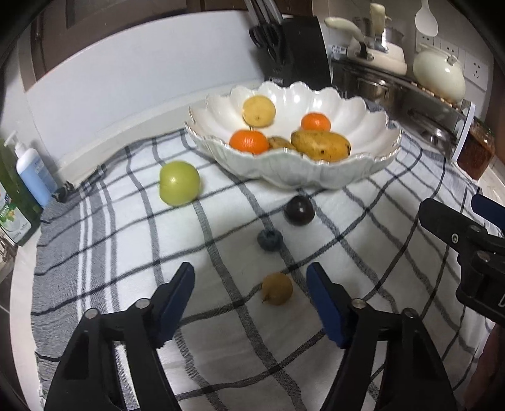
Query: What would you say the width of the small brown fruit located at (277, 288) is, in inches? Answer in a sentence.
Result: I'd estimate 0.9 inches.
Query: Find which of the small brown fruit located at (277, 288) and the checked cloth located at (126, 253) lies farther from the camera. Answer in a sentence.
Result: The checked cloth is further.
